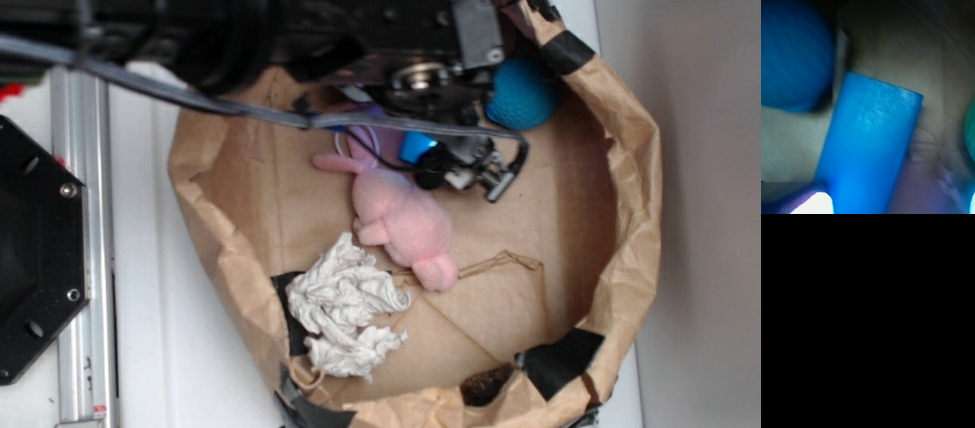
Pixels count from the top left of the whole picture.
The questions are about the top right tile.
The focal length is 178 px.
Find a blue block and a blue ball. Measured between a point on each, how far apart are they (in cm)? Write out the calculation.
Blue block: pixel (868, 161), depth ≈ 8.8 cm
Blue ball: pixel (780, 53), depth ≈ 7.7 cm
Difference in the image plane ≈ 6.4 cm
Depth difference = 8.8 − 7.7 = 1.1 cm
Straight-line distance = √(difference in the image plane² + depth difference²) = √(6.4² + 1.1²) = 6.5 cm
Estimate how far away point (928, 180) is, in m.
0.11
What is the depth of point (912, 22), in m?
0.11
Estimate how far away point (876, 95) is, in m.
0.09
